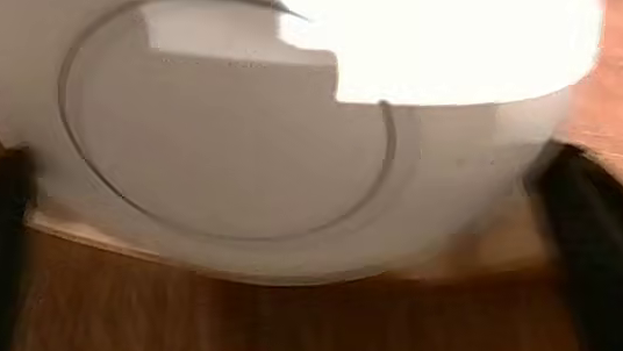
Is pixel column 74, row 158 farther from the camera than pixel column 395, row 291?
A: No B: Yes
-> A
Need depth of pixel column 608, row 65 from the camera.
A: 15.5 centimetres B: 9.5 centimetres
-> A
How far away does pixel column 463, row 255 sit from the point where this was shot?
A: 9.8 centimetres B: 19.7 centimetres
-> B
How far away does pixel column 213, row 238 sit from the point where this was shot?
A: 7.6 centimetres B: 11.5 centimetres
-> B
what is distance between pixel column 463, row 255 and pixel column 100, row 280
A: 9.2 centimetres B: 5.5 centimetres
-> A
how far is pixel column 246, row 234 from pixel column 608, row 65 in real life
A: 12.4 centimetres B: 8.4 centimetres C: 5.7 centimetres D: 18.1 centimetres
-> B
